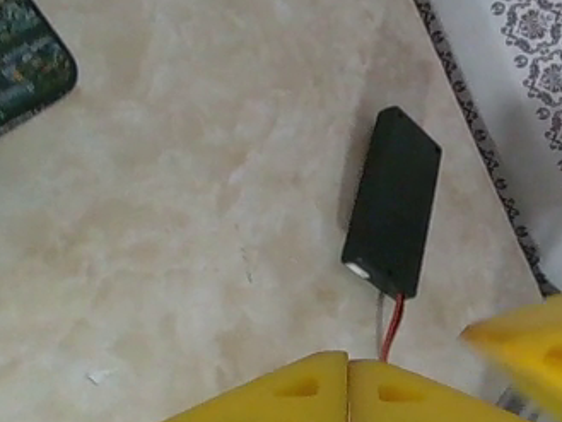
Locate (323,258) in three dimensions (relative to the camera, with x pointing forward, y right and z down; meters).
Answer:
(0.485, 0.031, 0.033)

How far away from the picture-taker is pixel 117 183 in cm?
39.4

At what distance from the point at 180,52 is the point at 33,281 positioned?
0.573 ft

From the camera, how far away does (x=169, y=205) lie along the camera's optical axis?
414 millimetres

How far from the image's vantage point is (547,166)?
27.25 inches

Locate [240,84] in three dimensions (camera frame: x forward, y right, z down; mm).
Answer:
(470, -28, -89)

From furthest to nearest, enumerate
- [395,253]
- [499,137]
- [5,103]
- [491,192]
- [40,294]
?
[499,137] > [491,192] > [395,253] > [40,294] > [5,103]

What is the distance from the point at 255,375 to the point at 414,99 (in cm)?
30.0

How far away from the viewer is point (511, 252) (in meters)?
0.66

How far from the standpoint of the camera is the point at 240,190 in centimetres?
45.1

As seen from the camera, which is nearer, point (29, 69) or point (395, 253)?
point (29, 69)

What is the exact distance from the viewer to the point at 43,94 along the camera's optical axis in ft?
0.93

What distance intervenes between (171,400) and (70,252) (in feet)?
0.32

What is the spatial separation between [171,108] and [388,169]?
0.592 feet

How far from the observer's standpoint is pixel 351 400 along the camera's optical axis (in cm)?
7.9

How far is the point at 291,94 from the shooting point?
1.643 ft

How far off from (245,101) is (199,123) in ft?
0.15

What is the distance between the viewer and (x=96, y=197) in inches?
15.11

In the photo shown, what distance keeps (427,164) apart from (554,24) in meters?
0.22

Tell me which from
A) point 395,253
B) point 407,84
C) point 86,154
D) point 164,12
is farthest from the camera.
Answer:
point 407,84

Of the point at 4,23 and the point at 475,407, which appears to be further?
the point at 4,23

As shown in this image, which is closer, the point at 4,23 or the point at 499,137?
the point at 4,23

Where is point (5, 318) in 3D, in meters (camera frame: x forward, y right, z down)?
(0.341, -0.131, 0.051)
